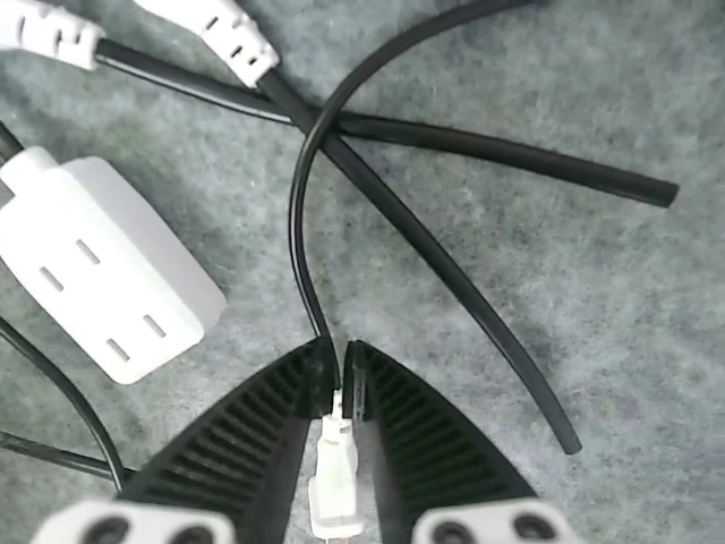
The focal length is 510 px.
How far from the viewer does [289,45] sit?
118mm

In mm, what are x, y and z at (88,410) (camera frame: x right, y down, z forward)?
(-78, 42, 151)

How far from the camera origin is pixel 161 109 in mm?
125

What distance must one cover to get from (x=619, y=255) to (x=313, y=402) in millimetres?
84

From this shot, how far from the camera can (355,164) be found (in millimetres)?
118

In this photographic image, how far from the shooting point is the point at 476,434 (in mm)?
93

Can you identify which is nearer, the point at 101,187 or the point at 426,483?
the point at 426,483

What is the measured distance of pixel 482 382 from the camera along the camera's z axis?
0.478 ft

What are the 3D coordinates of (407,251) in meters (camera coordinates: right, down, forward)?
(0.013, -0.004, 0.133)

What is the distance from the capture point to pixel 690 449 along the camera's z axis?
148 mm

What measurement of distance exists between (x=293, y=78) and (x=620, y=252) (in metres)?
0.090

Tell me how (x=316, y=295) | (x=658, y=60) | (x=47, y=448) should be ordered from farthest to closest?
(x=47, y=448)
(x=316, y=295)
(x=658, y=60)

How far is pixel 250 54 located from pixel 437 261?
2.47 inches

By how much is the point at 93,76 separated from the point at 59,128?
0.054 ft

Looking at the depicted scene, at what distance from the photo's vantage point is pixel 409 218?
12.0cm

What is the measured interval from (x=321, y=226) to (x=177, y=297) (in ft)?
0.128

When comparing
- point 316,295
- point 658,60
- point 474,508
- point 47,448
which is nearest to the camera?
point 474,508

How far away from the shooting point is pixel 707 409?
144 mm

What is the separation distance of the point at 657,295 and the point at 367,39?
0.316 ft

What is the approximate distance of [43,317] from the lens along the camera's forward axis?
148 mm

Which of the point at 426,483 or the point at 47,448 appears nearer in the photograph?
the point at 426,483

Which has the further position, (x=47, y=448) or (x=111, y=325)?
(x=47, y=448)

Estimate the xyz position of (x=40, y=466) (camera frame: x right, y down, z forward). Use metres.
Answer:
(-0.105, 0.066, 0.170)
